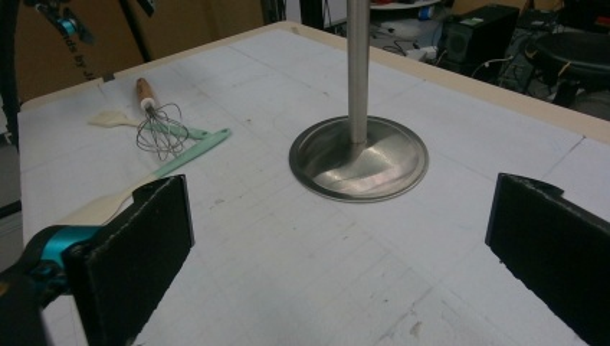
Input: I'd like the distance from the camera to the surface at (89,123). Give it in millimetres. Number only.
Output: 443
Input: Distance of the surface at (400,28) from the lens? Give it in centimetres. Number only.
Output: 249.2
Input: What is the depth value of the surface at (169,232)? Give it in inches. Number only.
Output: 3.2
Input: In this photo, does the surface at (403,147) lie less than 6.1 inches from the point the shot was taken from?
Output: No.
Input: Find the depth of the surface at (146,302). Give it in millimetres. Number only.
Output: 70
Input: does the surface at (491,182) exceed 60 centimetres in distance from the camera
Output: No.
